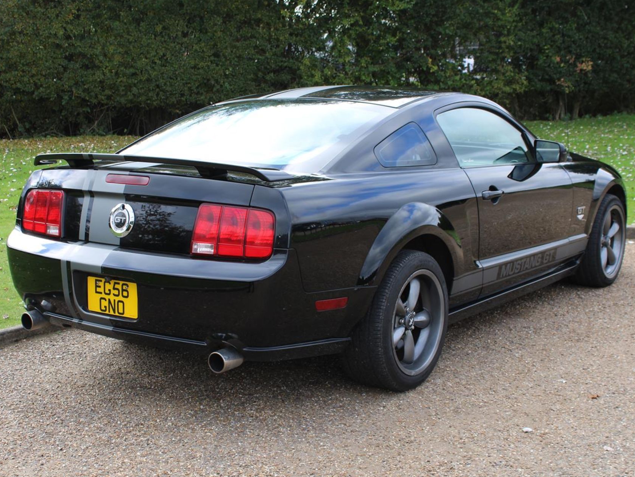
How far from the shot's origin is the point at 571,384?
3858 mm

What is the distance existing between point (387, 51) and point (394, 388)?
17567 mm

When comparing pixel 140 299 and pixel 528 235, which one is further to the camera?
pixel 528 235

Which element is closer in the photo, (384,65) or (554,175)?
(554,175)

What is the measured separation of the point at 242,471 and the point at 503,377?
166 cm

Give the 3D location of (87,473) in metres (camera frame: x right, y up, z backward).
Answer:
(-0.90, -0.92, -2.92)

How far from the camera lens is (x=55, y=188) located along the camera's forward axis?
361 cm

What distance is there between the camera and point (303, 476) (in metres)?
2.90

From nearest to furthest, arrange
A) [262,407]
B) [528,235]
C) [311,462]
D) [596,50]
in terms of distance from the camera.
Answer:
[311,462], [262,407], [528,235], [596,50]

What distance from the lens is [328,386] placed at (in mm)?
3815

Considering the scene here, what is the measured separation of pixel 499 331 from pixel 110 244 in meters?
2.62

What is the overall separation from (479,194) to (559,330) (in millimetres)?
1206

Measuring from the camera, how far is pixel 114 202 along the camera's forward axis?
336cm

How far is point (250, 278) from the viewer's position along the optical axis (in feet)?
9.97

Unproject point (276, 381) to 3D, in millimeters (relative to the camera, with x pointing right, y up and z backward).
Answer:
(-217, -753, -3903)

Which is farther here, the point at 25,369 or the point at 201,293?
the point at 25,369

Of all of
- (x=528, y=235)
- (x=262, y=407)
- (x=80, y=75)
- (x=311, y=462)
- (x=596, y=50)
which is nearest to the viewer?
(x=311, y=462)

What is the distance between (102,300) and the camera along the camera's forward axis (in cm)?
334

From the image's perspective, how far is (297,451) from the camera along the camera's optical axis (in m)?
3.11

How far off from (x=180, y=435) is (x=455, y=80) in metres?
18.7

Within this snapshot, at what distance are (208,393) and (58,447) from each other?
2.64 feet

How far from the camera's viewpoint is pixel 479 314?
5.24 metres

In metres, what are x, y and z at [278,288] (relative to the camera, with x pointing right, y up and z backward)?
(-0.16, -0.21, -3.08)
